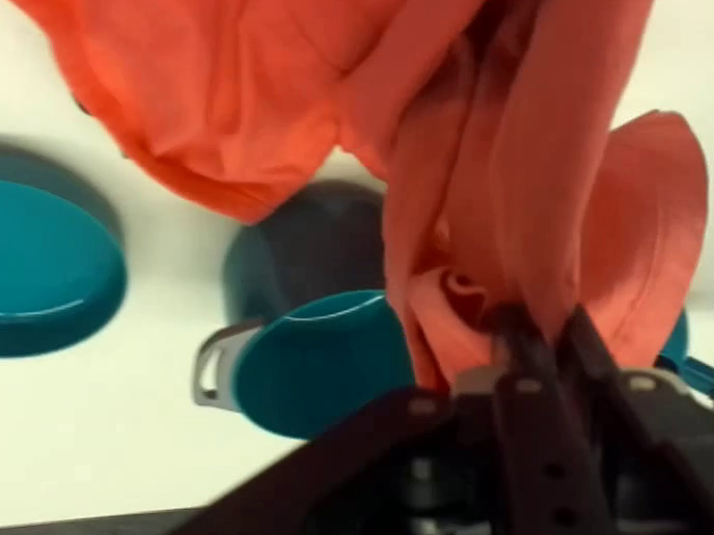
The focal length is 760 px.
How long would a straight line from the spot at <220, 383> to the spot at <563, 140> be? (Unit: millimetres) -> About 245mm
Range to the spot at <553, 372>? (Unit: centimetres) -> About 13cm
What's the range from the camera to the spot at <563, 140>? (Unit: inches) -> About 6in
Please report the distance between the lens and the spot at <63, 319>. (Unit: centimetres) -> About 40cm
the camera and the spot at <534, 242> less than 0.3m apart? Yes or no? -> Yes
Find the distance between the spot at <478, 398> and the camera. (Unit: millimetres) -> About 131mm
